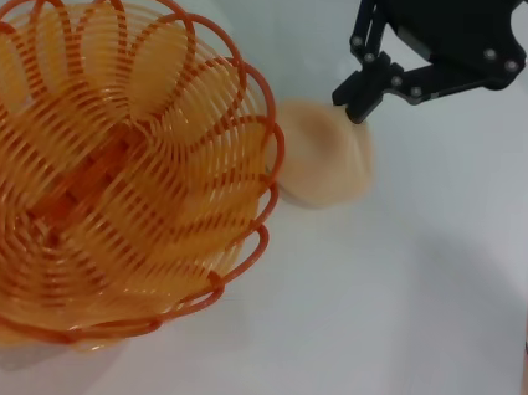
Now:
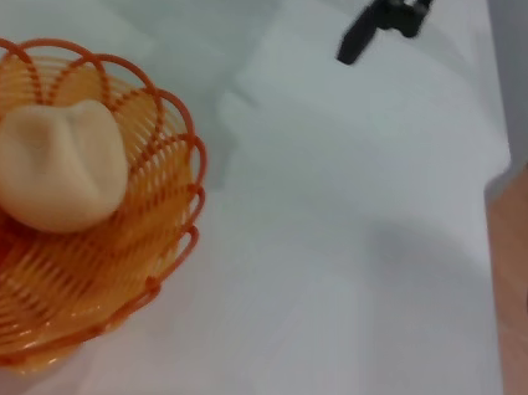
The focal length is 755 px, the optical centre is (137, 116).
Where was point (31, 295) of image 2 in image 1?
[89, 259]
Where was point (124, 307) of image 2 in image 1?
[186, 300]
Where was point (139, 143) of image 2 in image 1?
[214, 114]
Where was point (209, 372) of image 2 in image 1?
[242, 361]
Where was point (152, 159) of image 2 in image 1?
[224, 134]
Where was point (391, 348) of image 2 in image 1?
[419, 366]
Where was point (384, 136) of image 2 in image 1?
[451, 142]
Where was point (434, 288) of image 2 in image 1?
[470, 312]
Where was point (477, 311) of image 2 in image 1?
[507, 342]
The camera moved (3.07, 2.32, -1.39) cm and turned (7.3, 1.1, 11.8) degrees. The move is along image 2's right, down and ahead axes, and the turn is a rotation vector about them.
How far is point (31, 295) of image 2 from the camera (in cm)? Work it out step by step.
In image 1: (89, 259)
Lens distortion: small
Without the rotation = (89, 259) rotated by (-7.3, -1.1, -11.8) degrees = (114, 370)
Shift in x = 114 − 31 = 83 px
Pixels from centre = 114 − 137 = -23 px
Depth = (focal length × move right − pixels from centre × move ahead) / shift = (755 × 3.07 − (-23) × (-1.39)) / 83 = (2317.85 − 31.97) / 83 = 2285.88 / 83 = 27.5 cm
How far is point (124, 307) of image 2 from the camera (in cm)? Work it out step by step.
In image 1: (186, 300)
Lens distortion: small
Without the rotation = (186, 300) rotated by (-7.3, -1.1, -11.8) degrees = (221, 391)
Shift in x = 221 − 124 = 97 px
Pixels from centre = 221 − 137 = 84 px
Depth = (focal length × move right − pixels from centre × move ahead) / shift = (755 × 3.07 − 84 × (-1.39)) / 97 = (2317.85 − (-116.76)) / 97 = 2434.61 / 97 = 25.1 cm
